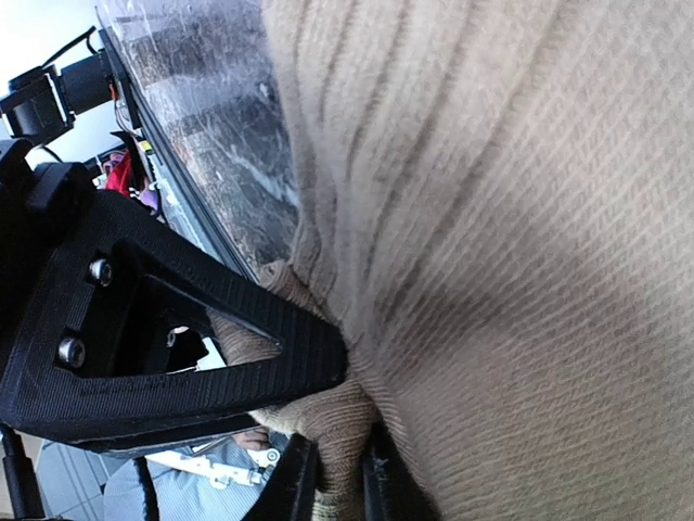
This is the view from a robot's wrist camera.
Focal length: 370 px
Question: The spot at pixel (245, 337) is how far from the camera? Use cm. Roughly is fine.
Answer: 9 cm

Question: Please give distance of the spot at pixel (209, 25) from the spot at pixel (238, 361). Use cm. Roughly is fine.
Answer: 8 cm

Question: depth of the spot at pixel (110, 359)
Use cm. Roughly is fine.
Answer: 8 cm

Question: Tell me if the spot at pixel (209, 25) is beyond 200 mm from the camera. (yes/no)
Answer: no

